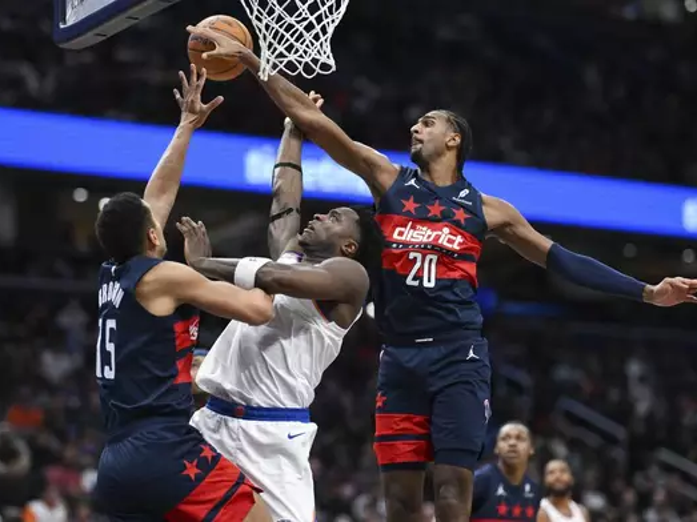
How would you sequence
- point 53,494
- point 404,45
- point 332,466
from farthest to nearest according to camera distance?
point 404,45 → point 332,466 → point 53,494

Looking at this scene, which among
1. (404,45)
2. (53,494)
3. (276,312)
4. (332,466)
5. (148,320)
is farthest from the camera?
(404,45)

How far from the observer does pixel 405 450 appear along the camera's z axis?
644 cm

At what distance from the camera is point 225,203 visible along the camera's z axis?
1730 cm

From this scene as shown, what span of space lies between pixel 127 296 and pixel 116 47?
14.9 m

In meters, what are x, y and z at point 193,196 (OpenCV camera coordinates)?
(-1.88, -0.79, 17.02)

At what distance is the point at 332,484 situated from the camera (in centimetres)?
1541

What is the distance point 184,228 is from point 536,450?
12.2 meters

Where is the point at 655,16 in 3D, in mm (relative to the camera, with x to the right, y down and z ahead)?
(5506, -4393, 25185)

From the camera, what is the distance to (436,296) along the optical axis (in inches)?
255

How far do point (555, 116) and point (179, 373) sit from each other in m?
17.3

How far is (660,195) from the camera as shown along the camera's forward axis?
65.0 feet

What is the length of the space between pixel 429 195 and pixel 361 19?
1708 cm

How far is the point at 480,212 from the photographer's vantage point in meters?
6.69

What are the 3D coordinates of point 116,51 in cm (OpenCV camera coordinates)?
(-321, -291, 1939)

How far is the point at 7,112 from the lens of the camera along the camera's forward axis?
52.2ft

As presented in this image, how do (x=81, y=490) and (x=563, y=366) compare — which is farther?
(x=563, y=366)

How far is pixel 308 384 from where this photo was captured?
21.0 feet

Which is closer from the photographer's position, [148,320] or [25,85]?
[148,320]

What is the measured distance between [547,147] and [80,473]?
1000 cm

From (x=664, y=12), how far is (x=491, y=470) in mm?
17486

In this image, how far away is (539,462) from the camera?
17481mm

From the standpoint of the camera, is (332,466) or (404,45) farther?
(404,45)
